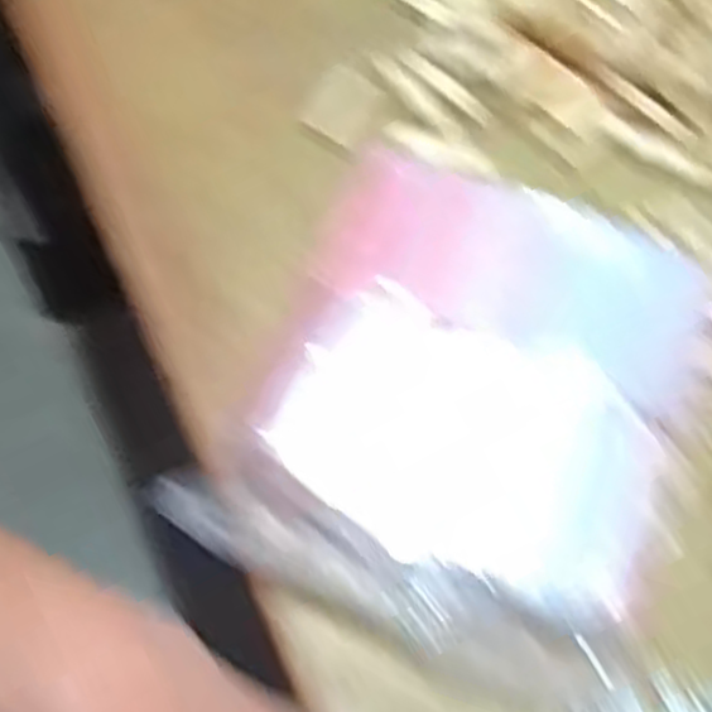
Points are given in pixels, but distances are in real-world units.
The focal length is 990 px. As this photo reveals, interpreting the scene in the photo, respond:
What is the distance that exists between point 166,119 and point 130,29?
56 mm

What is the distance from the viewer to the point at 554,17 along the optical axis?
19.01 inches

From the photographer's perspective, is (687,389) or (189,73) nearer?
(687,389)

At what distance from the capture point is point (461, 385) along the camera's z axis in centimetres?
38.5

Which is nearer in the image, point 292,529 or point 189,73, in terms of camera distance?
point 292,529

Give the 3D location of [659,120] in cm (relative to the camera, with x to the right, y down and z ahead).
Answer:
(14.6, -11.3, 46.6)

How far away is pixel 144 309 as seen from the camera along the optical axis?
0.422m

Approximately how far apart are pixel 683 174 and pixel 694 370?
10.2 centimetres

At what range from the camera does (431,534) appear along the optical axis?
1.214 feet

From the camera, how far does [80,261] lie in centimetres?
131.5

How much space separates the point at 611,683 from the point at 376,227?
0.200 meters

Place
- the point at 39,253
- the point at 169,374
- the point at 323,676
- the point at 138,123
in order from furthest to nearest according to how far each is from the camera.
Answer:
the point at 39,253, the point at 138,123, the point at 169,374, the point at 323,676

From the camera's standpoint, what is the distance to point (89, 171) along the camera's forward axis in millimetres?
451

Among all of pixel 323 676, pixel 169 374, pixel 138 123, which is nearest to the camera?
pixel 323 676

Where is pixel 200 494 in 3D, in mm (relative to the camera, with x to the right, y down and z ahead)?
(-57, 50, 364)

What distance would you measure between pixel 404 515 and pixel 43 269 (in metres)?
1.065

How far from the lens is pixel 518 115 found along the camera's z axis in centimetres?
46.5

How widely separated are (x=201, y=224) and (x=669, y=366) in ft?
0.693

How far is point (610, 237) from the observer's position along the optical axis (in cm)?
42.4

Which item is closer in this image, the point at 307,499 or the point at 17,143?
the point at 307,499

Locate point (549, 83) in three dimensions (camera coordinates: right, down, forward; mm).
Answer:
(94, -132, 472)

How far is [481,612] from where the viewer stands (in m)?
0.357

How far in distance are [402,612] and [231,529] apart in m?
0.069
